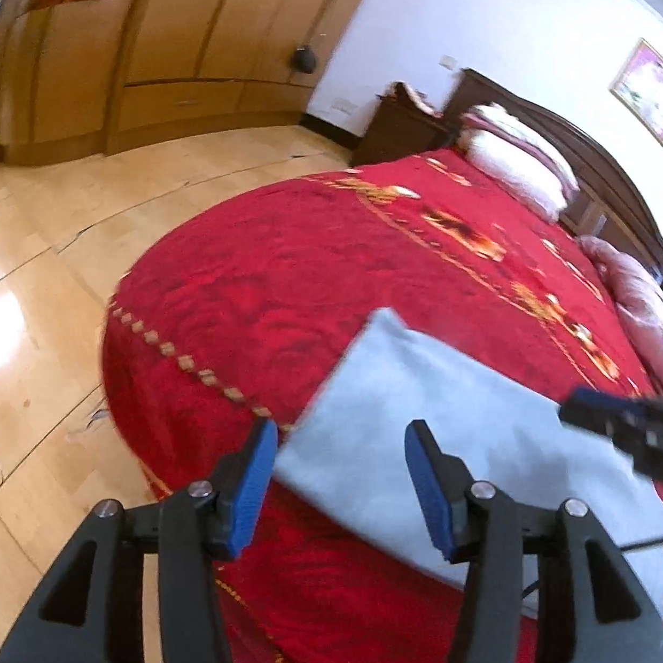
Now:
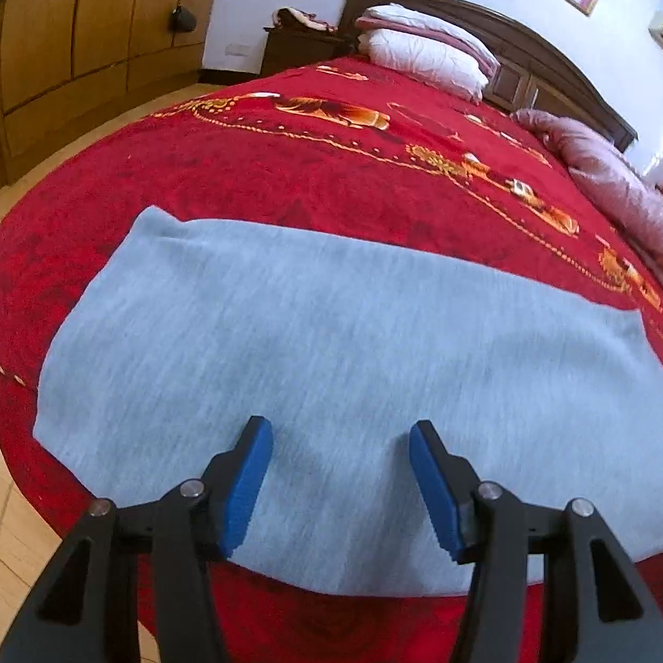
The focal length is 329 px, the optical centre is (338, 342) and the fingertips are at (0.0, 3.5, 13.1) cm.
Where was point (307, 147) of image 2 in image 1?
[459, 276]
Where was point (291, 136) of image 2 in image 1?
[444, 257]
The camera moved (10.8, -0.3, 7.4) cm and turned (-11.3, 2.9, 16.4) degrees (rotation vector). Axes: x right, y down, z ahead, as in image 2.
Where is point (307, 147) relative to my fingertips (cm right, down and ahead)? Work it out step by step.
Same point in image 1: (459, 276)
Lens distortion: too large to triangulate
Estimated depth ≈ 24.5 cm
Right of the camera ≈ -2.6 cm
Down from the camera ≈ -16.7 cm
From the fingertips = (right, down, depth) - fingertips = (-2.6, -16.7, 24.5) - (0.0, 3.5, 13.1) = (-2.6, -20.2, 11.4) cm
Between the fingers? no
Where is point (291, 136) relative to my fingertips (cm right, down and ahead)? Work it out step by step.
Same point in image 1: (444, 257)
Lens distortion: too large to triangulate
Estimated depth ≈ 25.7 cm
Right of the camera ≈ -4.3 cm
Down from the camera ≈ -18.9 cm
From the fingertips = (right, down, depth) - fingertips = (-4.3, -18.9, 25.7) - (0.0, 3.5, 13.1) = (-4.3, -22.4, 12.6) cm
Between the fingers? no
